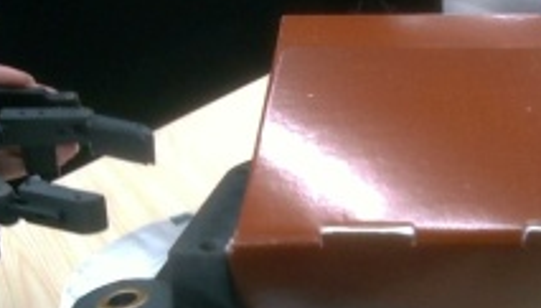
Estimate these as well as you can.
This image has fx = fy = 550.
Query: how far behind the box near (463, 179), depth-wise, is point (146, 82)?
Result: approx. 54.1 inches
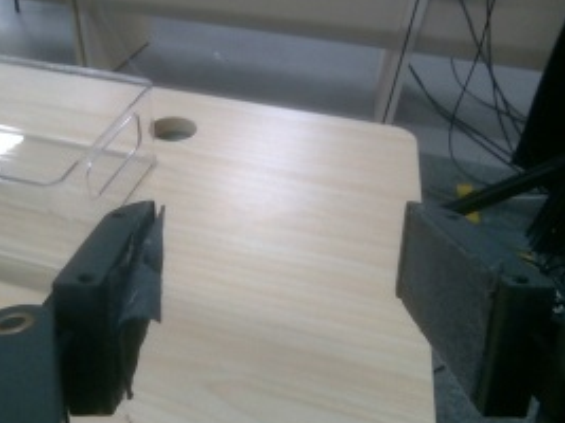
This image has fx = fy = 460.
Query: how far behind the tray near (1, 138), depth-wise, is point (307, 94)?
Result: approx. 59.9 inches
